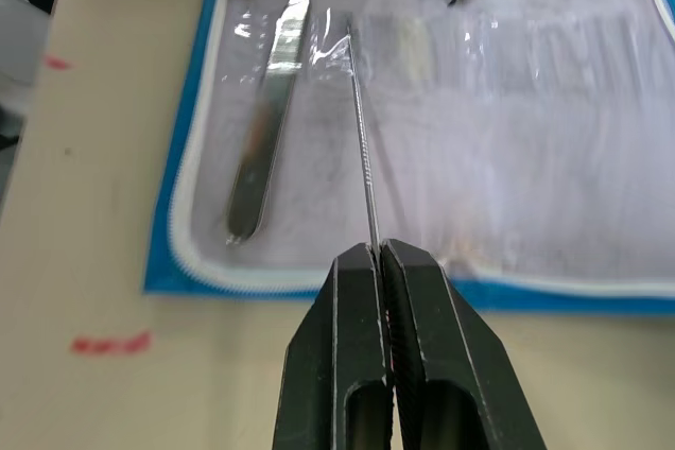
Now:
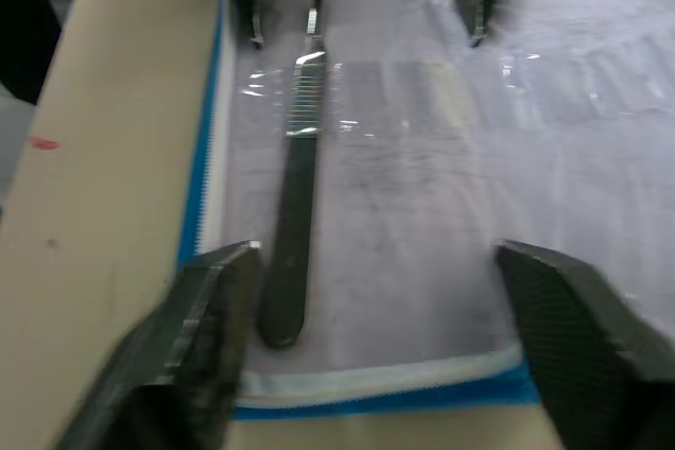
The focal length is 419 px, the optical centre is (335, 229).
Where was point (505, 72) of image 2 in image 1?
[465, 37]
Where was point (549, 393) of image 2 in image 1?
on the gripper
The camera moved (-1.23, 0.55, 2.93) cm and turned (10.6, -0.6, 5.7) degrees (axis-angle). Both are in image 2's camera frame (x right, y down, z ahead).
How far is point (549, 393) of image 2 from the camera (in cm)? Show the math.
Match in image 1: it moves with the camera, so can't triangulate
Estimated depth ≈ 7.7 cm
